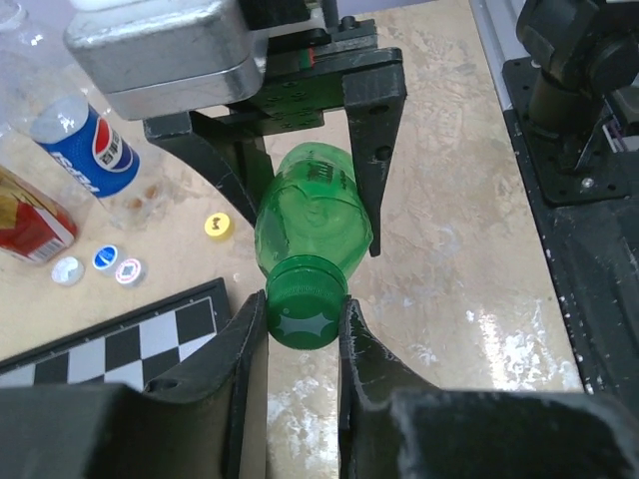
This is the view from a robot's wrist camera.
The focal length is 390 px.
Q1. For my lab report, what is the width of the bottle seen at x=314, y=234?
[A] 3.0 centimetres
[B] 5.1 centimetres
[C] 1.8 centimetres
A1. [B]

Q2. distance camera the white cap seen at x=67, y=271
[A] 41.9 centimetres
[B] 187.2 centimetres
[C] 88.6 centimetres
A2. [A]

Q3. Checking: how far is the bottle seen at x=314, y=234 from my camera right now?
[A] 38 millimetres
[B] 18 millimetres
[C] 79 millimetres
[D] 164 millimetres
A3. [D]

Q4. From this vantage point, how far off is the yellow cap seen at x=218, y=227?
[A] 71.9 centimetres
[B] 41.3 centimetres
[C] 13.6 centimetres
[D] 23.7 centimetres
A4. [B]

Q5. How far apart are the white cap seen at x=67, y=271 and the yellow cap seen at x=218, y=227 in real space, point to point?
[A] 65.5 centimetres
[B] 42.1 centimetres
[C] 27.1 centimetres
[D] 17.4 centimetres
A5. [D]

